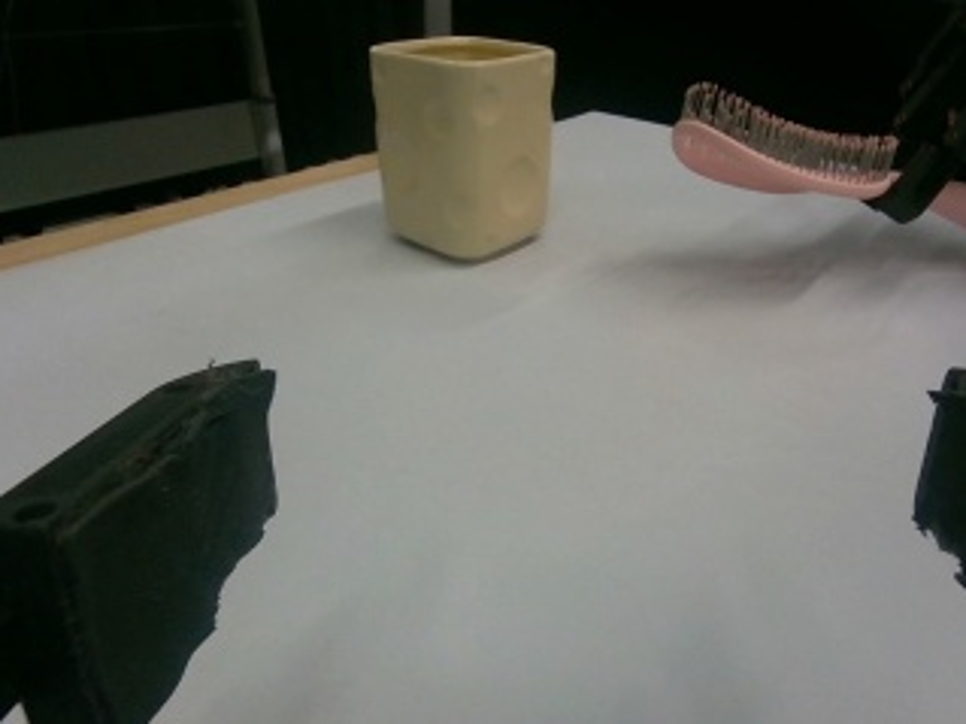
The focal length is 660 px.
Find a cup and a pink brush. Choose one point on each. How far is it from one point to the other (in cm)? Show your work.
Cup: at (464, 86), depth ≈ 32.6 cm
Pink brush: at (743, 146), depth ≈ 32.9 cm
Offset across the image ≈ 14.2 cm
Depth offset = 32.9 - 32.6 = 0.3 cm
Total distance = √(offset across the image² + depth offset²) = √(14.2² + 0.3²) = 14.2 cm
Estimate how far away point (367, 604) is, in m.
0.19
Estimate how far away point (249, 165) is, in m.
1.82
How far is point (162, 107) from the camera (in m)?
1.67
